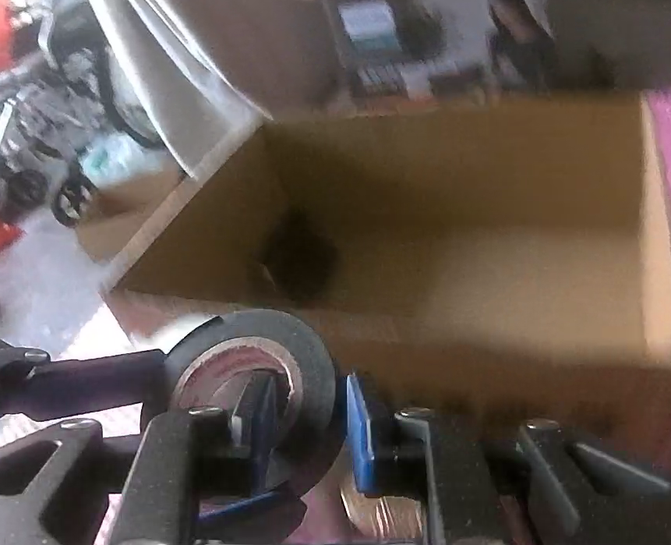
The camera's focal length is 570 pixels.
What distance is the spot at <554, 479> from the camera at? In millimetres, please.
74 mm
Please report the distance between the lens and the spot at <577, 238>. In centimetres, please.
39.8 cm
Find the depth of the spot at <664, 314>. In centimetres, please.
21.2 cm
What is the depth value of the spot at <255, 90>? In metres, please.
1.330 m
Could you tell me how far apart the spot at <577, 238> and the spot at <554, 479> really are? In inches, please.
14.2 in
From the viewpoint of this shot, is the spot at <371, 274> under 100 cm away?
Yes
